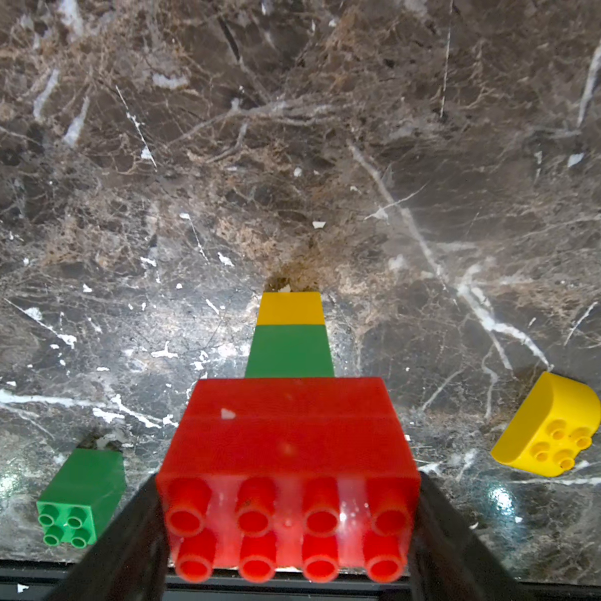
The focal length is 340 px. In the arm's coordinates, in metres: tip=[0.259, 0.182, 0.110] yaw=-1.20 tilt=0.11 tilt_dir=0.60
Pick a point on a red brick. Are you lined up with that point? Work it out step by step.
Red brick: at (287, 432)
Going straight down, the gripper lands at: (292, 491)
Error right in the picture ~ -0.002 m
Error up in the picture ~ 0.017 m
Picture right, in the arm's axes = (cos(yaw), sin(yaw)) = (cos(-1.20), sin(-1.20)) = (0.362, -0.932)
Picture up, in the arm's axes = (-sin(yaw), cos(yaw)) = (0.932, 0.362)
Move = error right * picture right + error up * picture up = -0.002 * (0.362, -0.932) + 0.017 * (0.932, 0.362) = (0.015, 0.008) m
New position = tip + move = (0.259, 0.182) + (0.015, 0.008) = (0.274, 0.190) m
Distance to move = sqrt(0.015**2 + 0.008**2) = 0.017 m
Lined up (within 0.02 m)? 0.017 < 0.02, so yes
